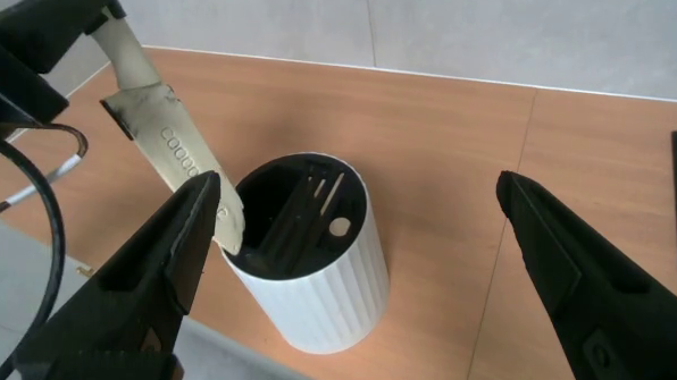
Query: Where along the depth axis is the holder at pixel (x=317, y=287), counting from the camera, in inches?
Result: 13in
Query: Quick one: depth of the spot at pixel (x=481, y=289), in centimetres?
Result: 48cm
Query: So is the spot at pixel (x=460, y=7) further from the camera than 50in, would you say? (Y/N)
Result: N
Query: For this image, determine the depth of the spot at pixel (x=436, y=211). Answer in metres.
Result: 0.58m
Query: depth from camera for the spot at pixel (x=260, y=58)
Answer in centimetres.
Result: 91cm
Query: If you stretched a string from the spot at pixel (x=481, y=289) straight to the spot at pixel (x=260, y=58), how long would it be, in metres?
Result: 0.73m
